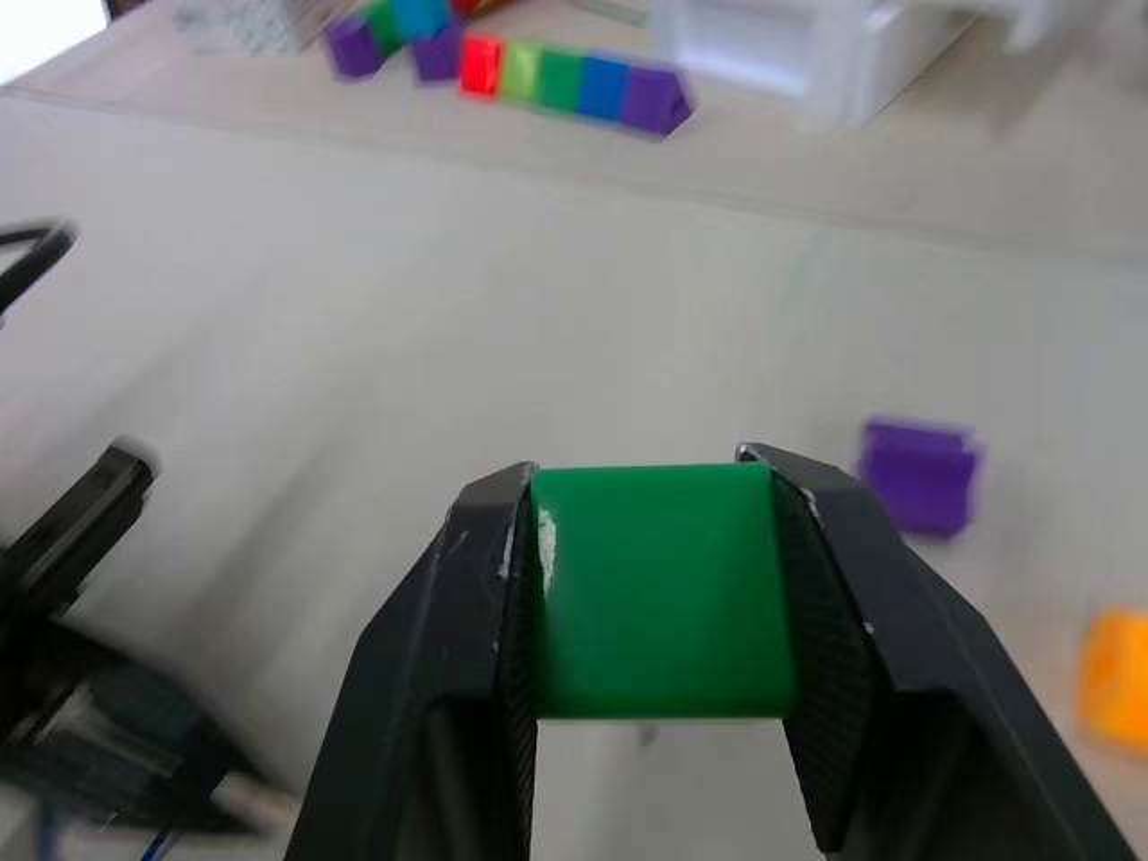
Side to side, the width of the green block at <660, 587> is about 2.7 centimetres.
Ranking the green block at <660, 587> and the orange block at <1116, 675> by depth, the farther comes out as the orange block.
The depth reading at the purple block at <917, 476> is 19.7 centimetres.
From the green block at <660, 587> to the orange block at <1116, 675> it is 14.6 centimetres.
